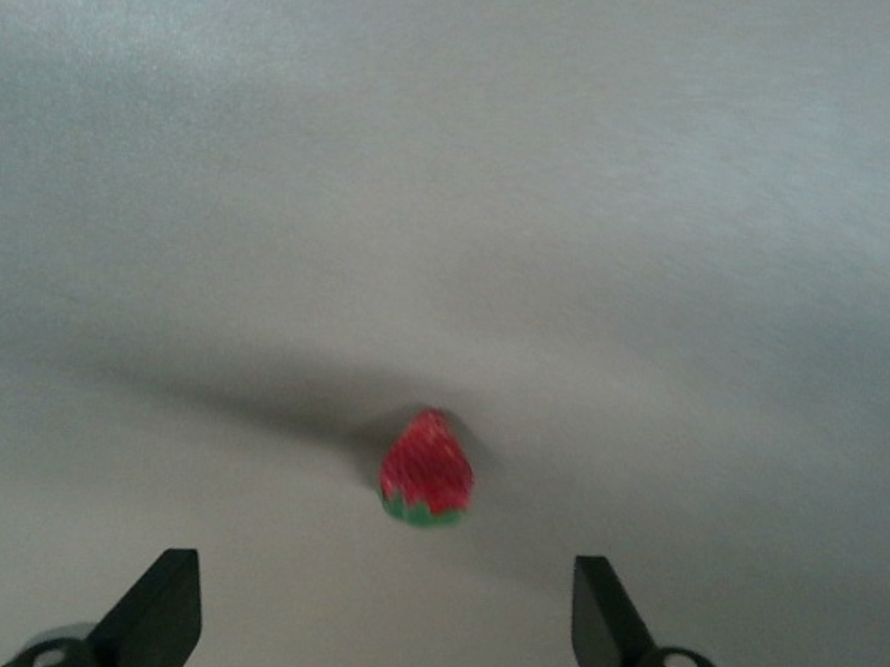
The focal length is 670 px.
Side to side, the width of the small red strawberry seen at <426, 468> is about 2.9 cm.
